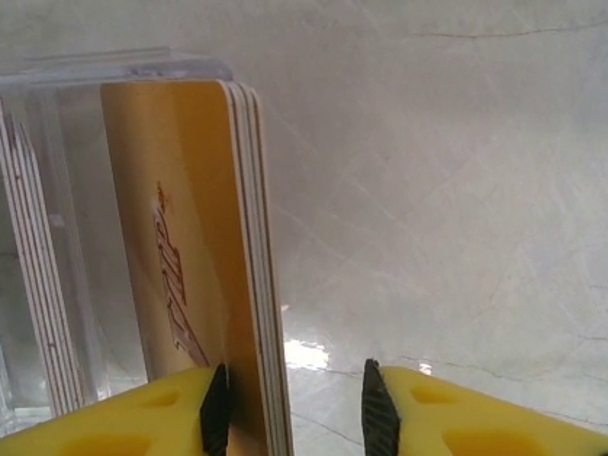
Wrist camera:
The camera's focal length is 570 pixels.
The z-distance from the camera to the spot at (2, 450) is 7 cm.
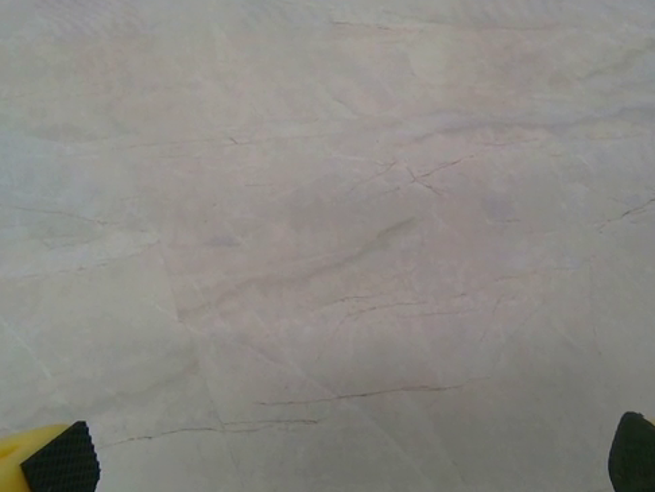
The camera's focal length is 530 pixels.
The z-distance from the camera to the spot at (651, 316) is 17 cm.
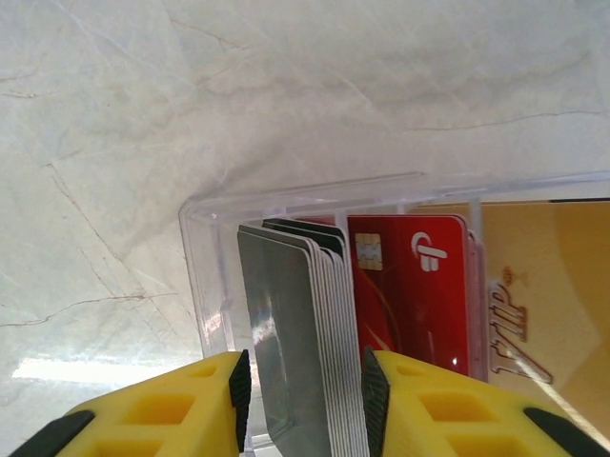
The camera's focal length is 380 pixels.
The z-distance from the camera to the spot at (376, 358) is 8 cm.
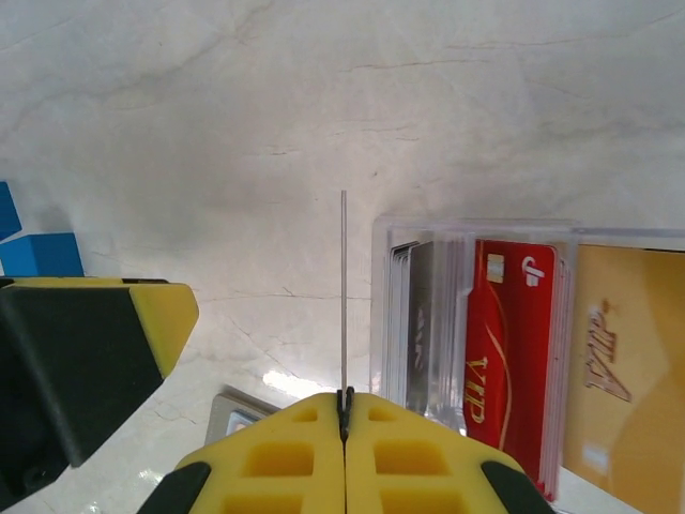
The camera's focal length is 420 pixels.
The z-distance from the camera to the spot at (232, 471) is 6 cm.
